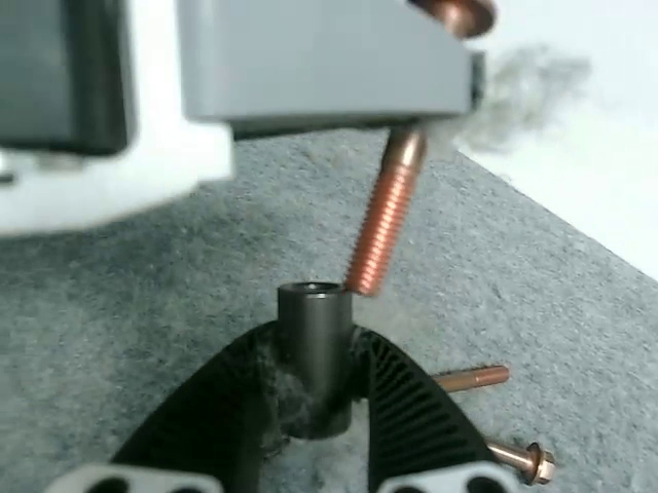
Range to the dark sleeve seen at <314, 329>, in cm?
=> Roughly 11.0cm.
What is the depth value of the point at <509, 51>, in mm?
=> Roughly 447mm.
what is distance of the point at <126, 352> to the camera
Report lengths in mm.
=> Roughly 217mm.
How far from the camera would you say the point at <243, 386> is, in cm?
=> Roughly 9.9cm.
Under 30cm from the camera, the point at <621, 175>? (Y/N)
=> N.
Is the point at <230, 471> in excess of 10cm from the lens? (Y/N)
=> N.
